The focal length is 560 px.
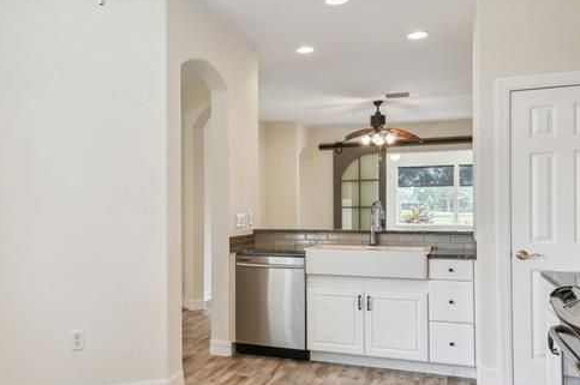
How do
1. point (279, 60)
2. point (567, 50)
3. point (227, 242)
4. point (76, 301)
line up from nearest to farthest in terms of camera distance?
point (76, 301) → point (567, 50) → point (227, 242) → point (279, 60)

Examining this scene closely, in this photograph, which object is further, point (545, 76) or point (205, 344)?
point (205, 344)

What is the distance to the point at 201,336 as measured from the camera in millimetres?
5147

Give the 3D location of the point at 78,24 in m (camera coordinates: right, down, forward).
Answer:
(-1.23, -0.97, 3.16)

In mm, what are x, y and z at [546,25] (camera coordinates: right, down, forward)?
(1546, -1023, 3795)

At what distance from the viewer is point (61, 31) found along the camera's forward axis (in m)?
3.10

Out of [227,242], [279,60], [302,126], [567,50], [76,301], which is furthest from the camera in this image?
[302,126]

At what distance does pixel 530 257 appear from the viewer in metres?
3.80

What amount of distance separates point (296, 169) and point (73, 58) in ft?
20.2

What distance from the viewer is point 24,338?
2.95m

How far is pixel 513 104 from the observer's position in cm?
384

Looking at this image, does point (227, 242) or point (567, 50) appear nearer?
point (567, 50)

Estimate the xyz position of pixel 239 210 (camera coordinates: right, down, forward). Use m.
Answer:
(-0.44, 0.15, 4.64)

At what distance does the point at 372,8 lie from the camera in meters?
4.23

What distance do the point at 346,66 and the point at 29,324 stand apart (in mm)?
4043

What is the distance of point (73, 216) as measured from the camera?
3.11 metres

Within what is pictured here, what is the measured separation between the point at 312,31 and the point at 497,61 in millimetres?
1481

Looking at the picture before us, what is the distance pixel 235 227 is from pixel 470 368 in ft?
6.47

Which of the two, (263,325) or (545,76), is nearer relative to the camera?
(545,76)

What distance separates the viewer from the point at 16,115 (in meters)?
2.94

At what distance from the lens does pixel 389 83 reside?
6.71m

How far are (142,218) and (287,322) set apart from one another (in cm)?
170

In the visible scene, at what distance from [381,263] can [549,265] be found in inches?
41.4
